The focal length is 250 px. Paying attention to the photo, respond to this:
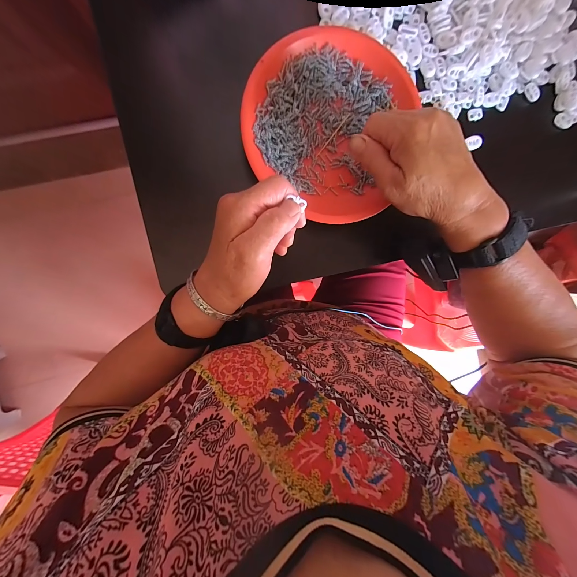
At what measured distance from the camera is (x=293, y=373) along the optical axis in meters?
0.212

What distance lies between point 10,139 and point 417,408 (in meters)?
1.740

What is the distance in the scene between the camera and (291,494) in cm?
15.0

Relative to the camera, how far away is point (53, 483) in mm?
167

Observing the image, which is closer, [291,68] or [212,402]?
[212,402]

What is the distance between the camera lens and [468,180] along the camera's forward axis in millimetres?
210

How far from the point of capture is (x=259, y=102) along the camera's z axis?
0.868 ft

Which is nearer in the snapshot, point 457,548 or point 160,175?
point 457,548

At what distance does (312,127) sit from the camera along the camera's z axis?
0.287 meters

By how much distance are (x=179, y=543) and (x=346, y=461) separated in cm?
10.1

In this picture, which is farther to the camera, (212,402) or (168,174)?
(168,174)

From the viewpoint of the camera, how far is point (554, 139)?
351mm

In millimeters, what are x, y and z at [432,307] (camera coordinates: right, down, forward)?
(369, 49, 651)

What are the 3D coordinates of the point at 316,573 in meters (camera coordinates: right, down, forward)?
(0.014, 0.139, 0.124)

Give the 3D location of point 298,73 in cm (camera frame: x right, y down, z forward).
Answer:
(1.1, -23.0, 27.3)

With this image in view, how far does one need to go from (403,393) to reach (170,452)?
172 millimetres

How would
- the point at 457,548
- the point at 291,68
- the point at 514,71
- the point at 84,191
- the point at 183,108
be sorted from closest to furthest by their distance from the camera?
the point at 457,548, the point at 291,68, the point at 514,71, the point at 183,108, the point at 84,191

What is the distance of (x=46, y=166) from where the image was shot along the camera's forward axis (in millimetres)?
1298

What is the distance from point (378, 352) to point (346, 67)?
1.004 ft

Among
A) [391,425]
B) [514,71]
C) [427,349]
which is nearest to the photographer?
[391,425]

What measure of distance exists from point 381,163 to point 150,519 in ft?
0.993

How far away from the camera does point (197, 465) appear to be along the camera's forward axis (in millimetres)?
153

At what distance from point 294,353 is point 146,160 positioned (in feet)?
1.542
